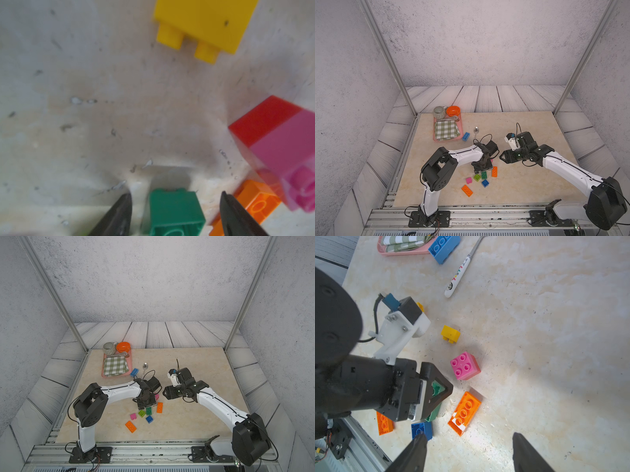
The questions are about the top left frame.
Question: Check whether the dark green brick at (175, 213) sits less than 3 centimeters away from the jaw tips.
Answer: yes

